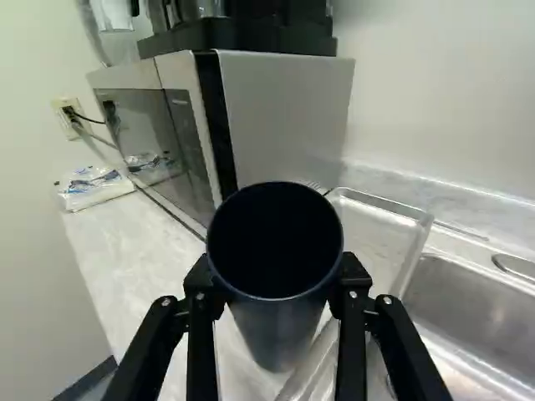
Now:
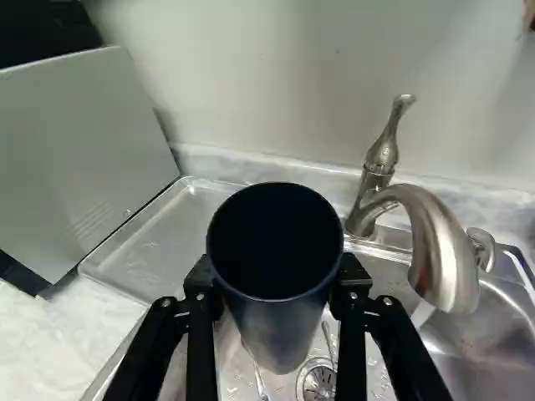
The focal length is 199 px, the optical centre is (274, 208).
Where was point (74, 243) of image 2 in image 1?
hidden
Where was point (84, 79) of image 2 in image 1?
[327, 82]
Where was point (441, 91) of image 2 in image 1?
out of view
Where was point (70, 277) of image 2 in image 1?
hidden
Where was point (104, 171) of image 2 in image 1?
[307, 164]
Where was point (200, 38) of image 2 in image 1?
[425, 58]
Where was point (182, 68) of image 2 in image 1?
[387, 85]
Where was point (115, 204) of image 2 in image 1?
hidden
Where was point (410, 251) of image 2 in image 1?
out of view
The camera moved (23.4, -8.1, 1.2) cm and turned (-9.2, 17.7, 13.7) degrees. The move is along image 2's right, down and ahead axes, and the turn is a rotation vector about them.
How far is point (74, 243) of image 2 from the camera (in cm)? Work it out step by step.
In image 1: hidden, so can't triangulate
Depth by eye ~ 34.7 cm
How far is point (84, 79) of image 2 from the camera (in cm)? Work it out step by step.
In image 1: (327, 82)
Lens distortion: too large to triangulate
Depth by eye ~ 31.1 cm
